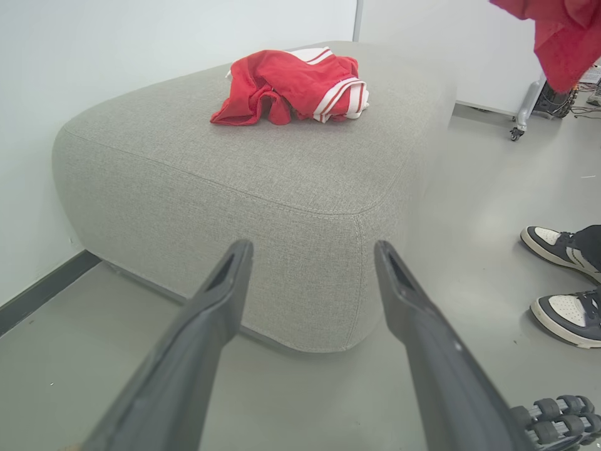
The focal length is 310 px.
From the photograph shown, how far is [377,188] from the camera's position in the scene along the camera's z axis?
0.369m

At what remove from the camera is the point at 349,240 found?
1.097 ft

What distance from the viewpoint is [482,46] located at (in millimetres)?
1472

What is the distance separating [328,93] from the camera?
411 mm

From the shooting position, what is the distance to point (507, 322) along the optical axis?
0.609 m

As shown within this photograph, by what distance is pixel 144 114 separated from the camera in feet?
1.494

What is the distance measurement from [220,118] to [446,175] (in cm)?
95.4

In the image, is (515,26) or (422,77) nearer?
(422,77)

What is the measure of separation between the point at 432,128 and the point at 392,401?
0.508 m

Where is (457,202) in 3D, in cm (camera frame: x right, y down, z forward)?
(51.5, -7.7, 96.8)

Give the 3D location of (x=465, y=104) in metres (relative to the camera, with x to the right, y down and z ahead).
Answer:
(0.920, -0.675, 1.659)

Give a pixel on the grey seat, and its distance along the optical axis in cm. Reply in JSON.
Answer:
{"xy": [259, 168], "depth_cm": 36.9}

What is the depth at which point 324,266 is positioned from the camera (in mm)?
339

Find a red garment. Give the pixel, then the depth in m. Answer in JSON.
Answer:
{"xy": [290, 85], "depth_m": 0.398}

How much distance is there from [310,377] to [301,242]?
0.978 feet

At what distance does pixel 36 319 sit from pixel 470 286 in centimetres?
92.2

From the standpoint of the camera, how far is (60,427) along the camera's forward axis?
437 mm

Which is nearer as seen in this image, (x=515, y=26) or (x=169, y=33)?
(x=169, y=33)

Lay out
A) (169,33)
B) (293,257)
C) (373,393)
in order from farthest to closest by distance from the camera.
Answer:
(169,33), (373,393), (293,257)
